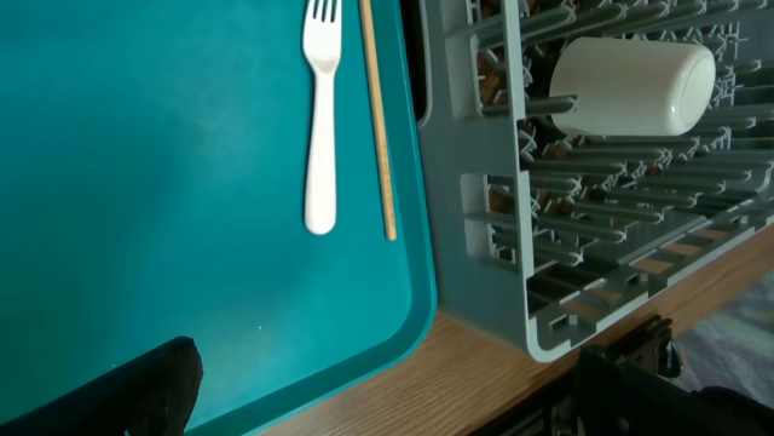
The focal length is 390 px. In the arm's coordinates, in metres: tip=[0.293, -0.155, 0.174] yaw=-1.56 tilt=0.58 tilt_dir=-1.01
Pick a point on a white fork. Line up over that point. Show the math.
White fork: at (321, 28)
Going straight down, the gripper lands at: (248, 230)
Gap right in the image ≈ 0.048 m
Gap up in the image ≈ 0.126 m
Image right, in the arm's axes = (cos(yaw), sin(yaw)) = (cos(-1.56), sin(-1.56)) = (0.011, -1.000)
Image up, in the arm's axes = (-sin(yaw), cos(yaw)) = (1.000, 0.011)
Move = gap right × image right + gap up × image up = 0.048 × (0.011, -1.000) + 0.126 × (1.000, 0.011) = (0.127, -0.047) m
Target = tip + move = (0.293, -0.155) + (0.127, -0.047) = (0.420, -0.202) m
Length of the move = √(0.127² + (-0.047)²) = 0.135 m
Already lined up (within 0.02 m)? 0.135 ≥ 0.02, so no
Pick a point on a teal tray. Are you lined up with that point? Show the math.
Teal tray: at (160, 248)
Going straight down, the gripper lands at: (248, 230)
Gap right in the image ≈ -0.050 m
Gap up in the image ≈ -0.007 m
Image right, in the arm's axes = (cos(yaw), sin(yaw)) = (cos(-1.56), sin(-1.56)) = (0.011, -1.000)
Image up, in the arm's axes = (-sin(yaw), cos(yaw)) = (1.000, 0.011)
Move = gap right × image right + gap up × image up = -0.050 × (0.011, -1.000) + (-0.007) × (1.000, 0.011) = (-0.008, 0.050) m
Target = tip + move = (0.293, -0.155) + (-0.008, 0.050) = (0.285, -0.105) m
Length of the move = √((-0.008)² + 0.050²) = 0.051 m
Lined up (within 0.02 m)? 0.051 ≥ 0.02, so no
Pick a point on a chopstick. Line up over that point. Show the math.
Chopstick: at (367, 17)
Going straight down, the gripper lands at: (248, 230)
Gap right in the image ≈ 0.080 m
Gap up in the image ≈ 0.138 m
Image right, in the arm's axes = (cos(yaw), sin(yaw)) = (cos(-1.56), sin(-1.56)) = (0.011, -1.000)
Image up, in the arm's axes = (-sin(yaw), cos(yaw)) = (1.000, 0.011)
Move = gap right × image right + gap up × image up = 0.080 × (0.011, -1.000) + 0.138 × (1.000, 0.011) = (0.139, -0.078) m
Target = tip + move = (0.293, -0.155) + (0.139, -0.078) = (0.432, -0.233) m
Length of the move = √(0.139² + (-0.078)²) = 0.159 m
Already lined up (within 0.02 m)? 0.159 ≥ 0.02, so no
